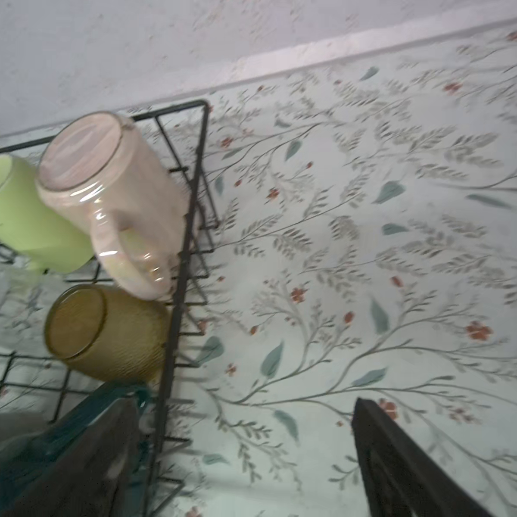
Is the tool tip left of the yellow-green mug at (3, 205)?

no

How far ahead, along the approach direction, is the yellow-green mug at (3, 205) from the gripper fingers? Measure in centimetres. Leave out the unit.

17.7

